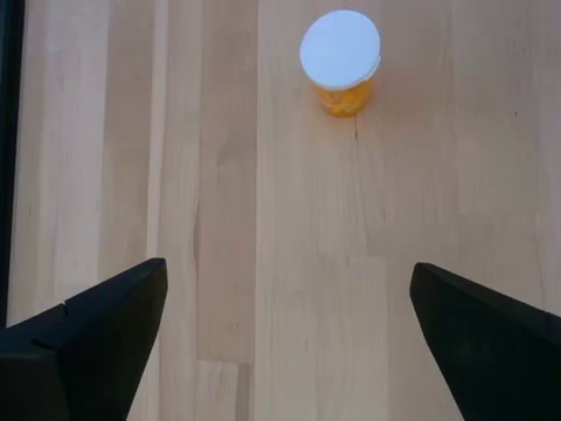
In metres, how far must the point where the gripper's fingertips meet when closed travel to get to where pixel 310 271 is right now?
0.170

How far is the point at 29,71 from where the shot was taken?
0.352m

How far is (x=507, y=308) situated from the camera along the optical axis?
7.8 centimetres

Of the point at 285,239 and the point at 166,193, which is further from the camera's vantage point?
the point at 166,193

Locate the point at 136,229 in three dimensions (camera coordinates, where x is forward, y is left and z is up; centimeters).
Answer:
(31.1, 12.2, -1.6)

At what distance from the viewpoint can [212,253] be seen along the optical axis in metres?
0.295

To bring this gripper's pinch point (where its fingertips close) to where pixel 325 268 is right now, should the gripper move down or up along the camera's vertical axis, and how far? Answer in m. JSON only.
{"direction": "down", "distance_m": 0.022}

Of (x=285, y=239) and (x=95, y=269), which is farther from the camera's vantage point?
(x=95, y=269)

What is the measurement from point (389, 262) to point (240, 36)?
21.2 centimetres

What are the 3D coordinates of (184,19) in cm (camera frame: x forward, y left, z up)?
(32.0, 8.3, 16.4)

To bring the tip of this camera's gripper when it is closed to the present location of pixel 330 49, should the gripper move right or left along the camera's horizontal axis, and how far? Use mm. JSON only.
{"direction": "right", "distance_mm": 25}

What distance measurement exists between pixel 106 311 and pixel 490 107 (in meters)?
0.273

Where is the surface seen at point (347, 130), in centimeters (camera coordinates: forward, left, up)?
(28.1, -4.9, 5.8)

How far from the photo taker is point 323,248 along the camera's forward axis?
0.908 feet

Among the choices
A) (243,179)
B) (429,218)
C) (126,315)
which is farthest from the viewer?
(243,179)

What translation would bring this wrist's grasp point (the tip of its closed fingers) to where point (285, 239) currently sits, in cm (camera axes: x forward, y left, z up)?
(17.3, -0.1, -0.1)

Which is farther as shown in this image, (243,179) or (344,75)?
(243,179)

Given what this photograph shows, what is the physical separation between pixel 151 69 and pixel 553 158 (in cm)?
30.8

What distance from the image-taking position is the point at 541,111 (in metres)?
0.255

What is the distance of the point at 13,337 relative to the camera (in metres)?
0.060

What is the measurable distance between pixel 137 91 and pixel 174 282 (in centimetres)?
16.8

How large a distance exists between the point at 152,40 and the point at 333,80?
0.632ft

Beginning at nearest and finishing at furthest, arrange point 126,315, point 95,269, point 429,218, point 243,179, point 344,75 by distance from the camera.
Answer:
point 126,315
point 344,75
point 429,218
point 243,179
point 95,269

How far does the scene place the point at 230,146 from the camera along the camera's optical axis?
30.0 cm

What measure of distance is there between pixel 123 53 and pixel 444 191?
290 millimetres

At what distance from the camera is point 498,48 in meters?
0.264

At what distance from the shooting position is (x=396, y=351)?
0.260 metres
